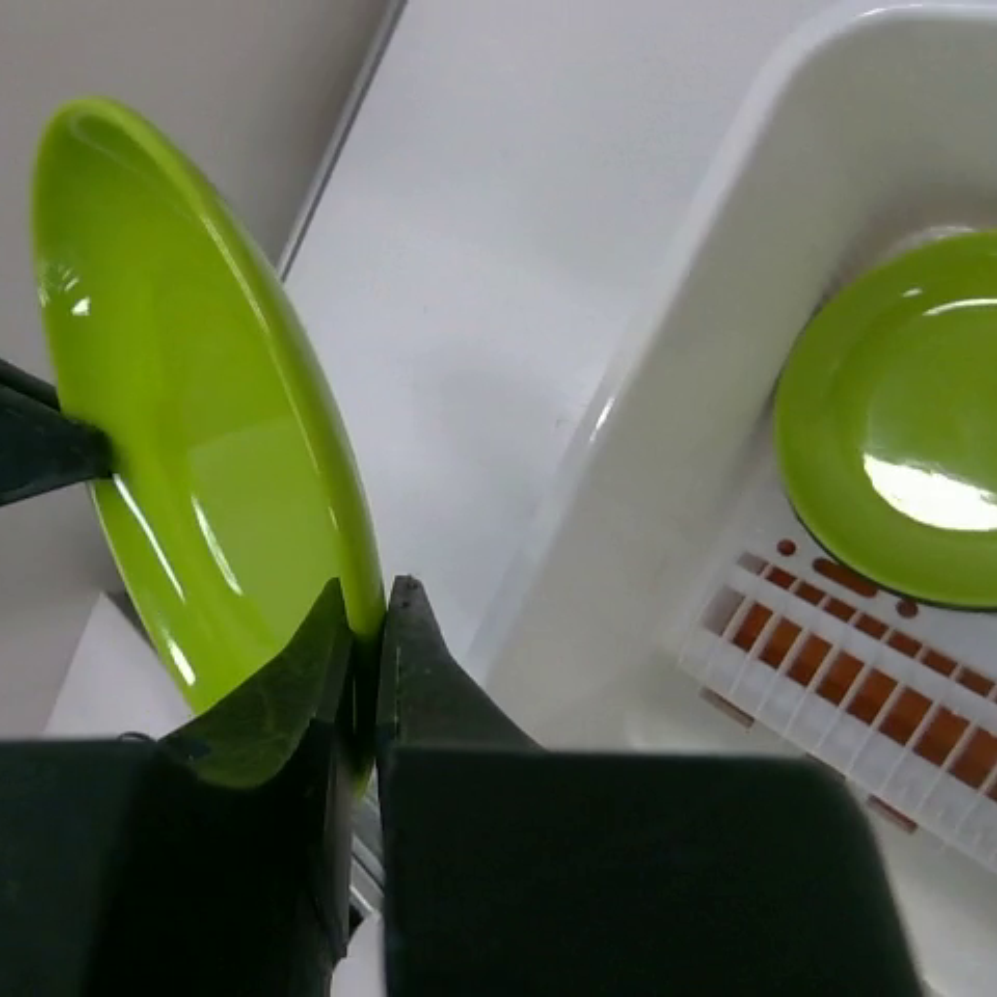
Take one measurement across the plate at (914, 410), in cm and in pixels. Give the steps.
Physical span ~ 14.5 cm
Edge pixels: (914, 252), (914, 597)
Span in pixels = 597 - 252 = 345 px
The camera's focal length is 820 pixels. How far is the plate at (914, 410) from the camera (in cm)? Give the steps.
Distance = focal length * physical span / span in pixels = 820 * 14.5 / 345 = 34.5 cm
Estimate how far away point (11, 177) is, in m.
0.57
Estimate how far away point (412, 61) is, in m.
0.61
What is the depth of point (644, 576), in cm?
38.1
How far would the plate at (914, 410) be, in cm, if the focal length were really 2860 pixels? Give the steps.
Distance = focal length * physical span / span in pixels = 2860 * 14.5 / 345 = 120.2 cm
